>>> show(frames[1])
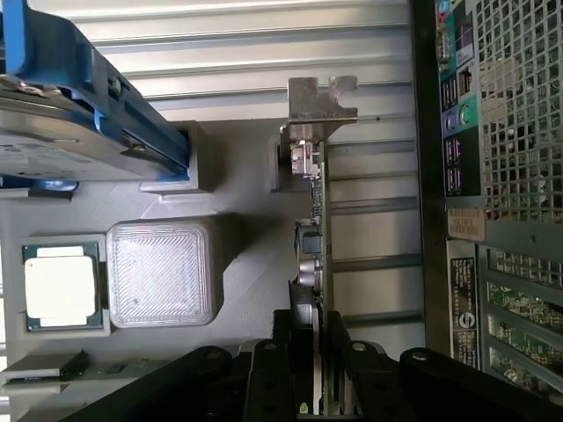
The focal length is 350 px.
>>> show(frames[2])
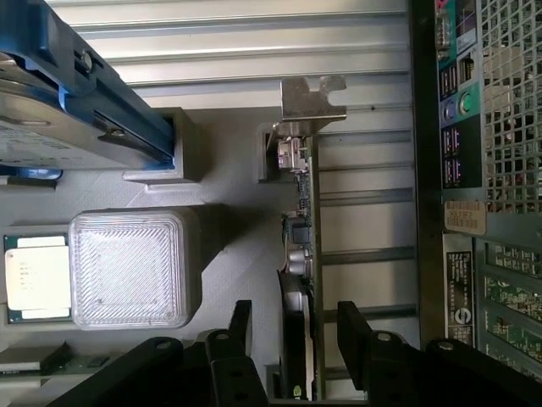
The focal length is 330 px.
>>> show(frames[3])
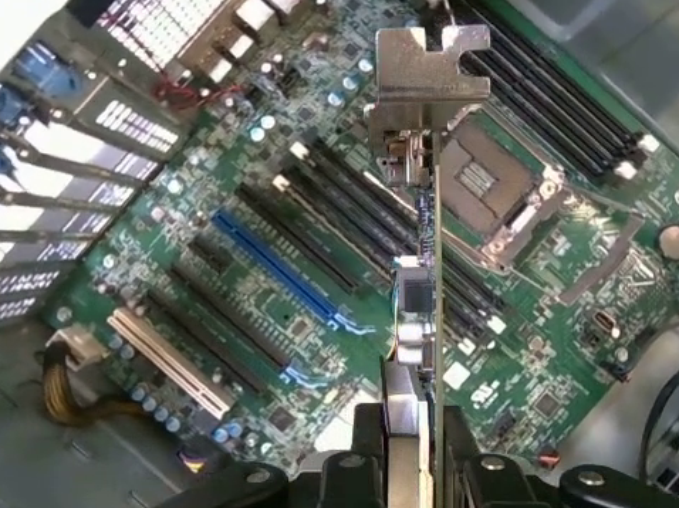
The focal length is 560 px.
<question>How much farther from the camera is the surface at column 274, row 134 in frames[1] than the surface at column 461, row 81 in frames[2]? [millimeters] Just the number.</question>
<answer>53</answer>
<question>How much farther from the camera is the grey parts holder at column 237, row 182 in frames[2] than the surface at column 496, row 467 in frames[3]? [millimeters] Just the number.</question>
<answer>112</answer>
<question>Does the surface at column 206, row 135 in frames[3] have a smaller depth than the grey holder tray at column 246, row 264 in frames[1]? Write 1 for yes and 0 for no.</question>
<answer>0</answer>
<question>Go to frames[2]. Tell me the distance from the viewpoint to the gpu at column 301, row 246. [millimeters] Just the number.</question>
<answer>145</answer>
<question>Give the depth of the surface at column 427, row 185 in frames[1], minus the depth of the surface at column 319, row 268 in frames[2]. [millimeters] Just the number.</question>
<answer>75</answer>
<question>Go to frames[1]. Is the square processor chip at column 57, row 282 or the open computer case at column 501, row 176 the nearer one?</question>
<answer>open computer case</answer>
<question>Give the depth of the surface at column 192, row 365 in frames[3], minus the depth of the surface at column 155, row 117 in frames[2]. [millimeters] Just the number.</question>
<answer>182</answer>
